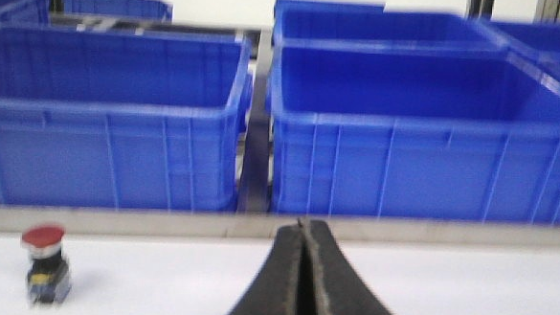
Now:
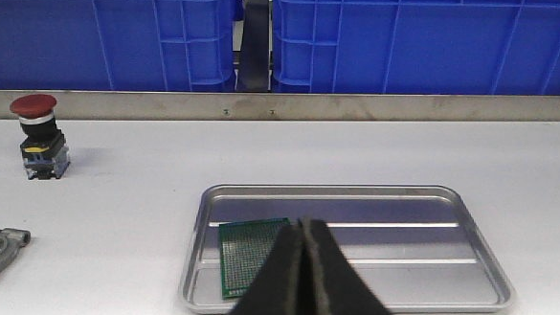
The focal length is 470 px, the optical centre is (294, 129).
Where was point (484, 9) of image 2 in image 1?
[469, 149]
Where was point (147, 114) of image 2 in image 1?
[149, 235]
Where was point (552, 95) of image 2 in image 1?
[539, 228]
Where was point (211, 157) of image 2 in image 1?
[208, 286]
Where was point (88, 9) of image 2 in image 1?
[104, 139]
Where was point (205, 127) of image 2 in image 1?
[204, 251]
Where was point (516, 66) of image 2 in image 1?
[502, 200]
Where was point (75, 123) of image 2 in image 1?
[78, 244]
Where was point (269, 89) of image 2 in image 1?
[267, 210]
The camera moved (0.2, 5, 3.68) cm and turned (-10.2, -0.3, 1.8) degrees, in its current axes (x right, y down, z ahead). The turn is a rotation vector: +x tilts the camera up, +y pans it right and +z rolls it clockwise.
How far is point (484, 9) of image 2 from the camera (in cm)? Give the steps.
Same point in image 1: (469, 149)
Lens distortion: small
With the camera's turn undone = (469, 149) rotated by (10.2, 0.3, -1.8) degrees = (473, 59)
Disparity in y = 59 - 9 = 50 px
Pixels from centre = 59 - 129 = -70 px
Depth = (focal length * move down - pixels from centre * move ahead) / disparity = (470 * 5 - (-70) * 3.68) / 50 = (2350 - (-257.6)) / 50 = 2607.6 / 50 = 52.2 cm
